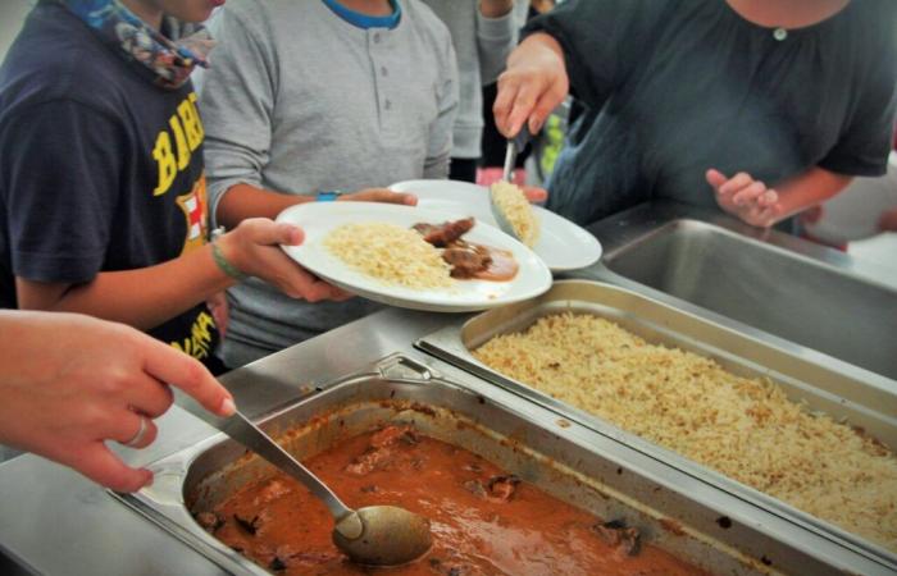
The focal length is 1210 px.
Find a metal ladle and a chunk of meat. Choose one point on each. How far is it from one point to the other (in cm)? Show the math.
Metal ladle: at (351, 524), depth ~ 97.7 cm
Chunk of meat: at (382, 449), depth ~ 110.7 cm
Offset in the image plane ~ 4.6 cm
Depth offset = 110.7 - 97.7 = 13.0 cm
Straight-line distance = sqrt(offset in the image plane**2 + depth offset**2) = sqrt(4.6**2 + 13.0**2) = 13.8 cm
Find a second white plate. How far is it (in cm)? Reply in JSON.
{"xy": [474, 204], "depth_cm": 144.1}
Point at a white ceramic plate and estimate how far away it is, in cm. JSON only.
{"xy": [403, 295], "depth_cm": 111.1}
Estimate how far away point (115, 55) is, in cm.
113.8
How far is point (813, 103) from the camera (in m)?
1.561
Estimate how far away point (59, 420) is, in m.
0.844
